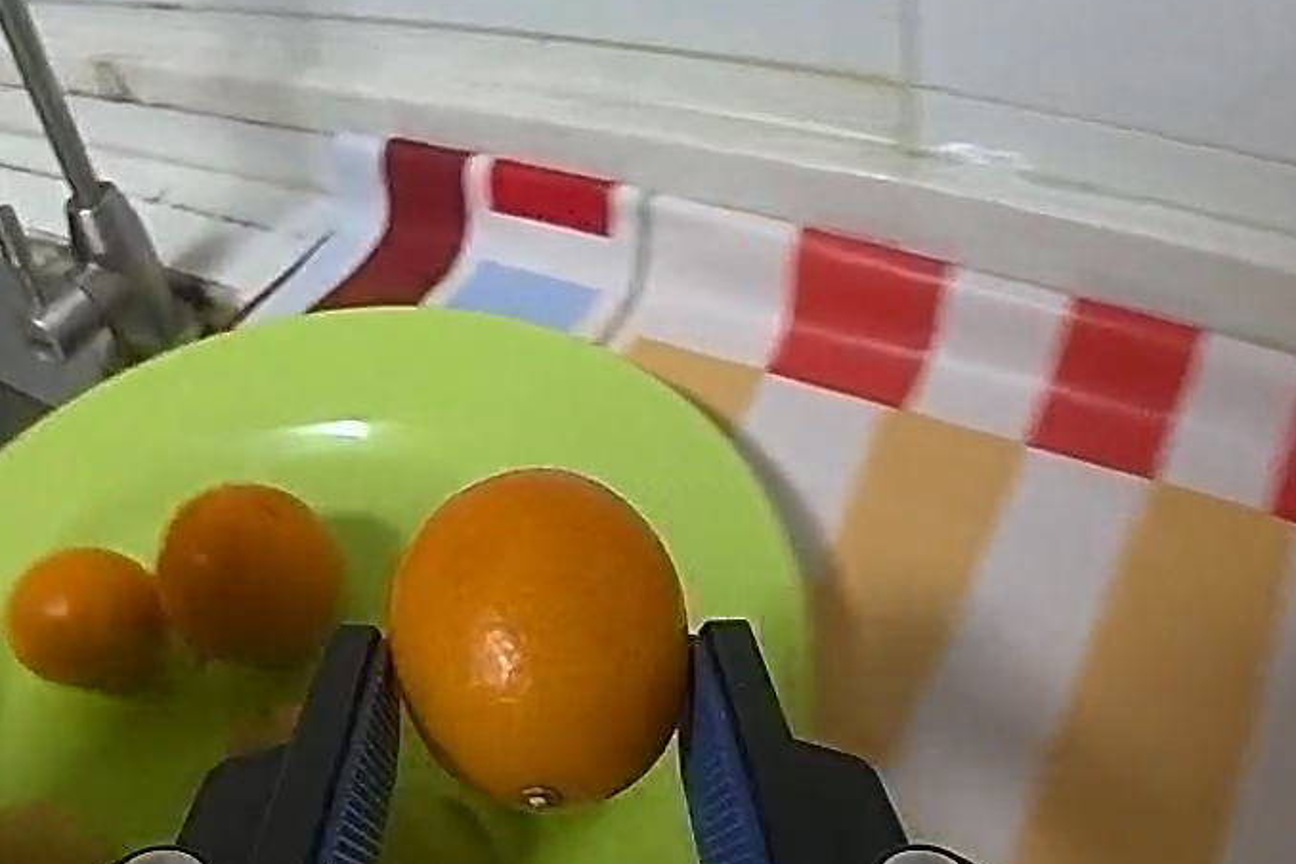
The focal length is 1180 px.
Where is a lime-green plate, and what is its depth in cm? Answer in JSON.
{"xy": [354, 410], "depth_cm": 29.7}
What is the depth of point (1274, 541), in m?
0.230
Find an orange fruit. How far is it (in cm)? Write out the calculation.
Pixel: (536, 626)
Endpoints: (506, 475), (572, 803)
Span in the image = sqrt((572 - 506)^2 + (803 - 475)^2) = 335 px
Physical span: about 3.4 cm
Distance = focal length * physical span / span in the image = 1180 * 3.4 / 335 = 12.0 cm
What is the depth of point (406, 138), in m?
0.367
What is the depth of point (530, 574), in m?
0.112
